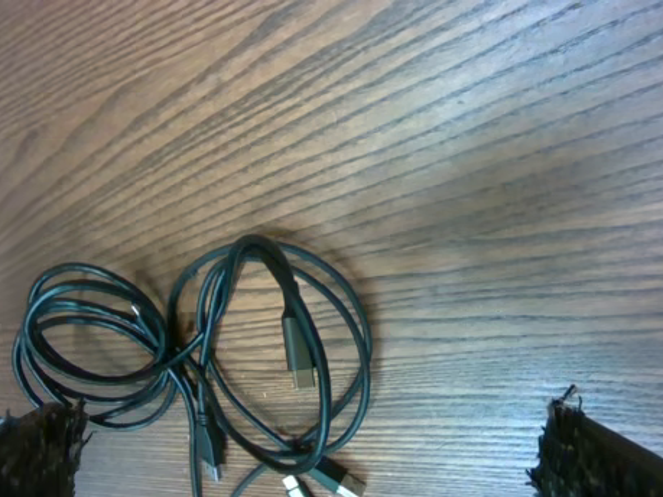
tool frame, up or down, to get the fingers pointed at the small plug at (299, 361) Go down.
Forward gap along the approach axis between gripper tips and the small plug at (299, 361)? Close to 4.9 in.
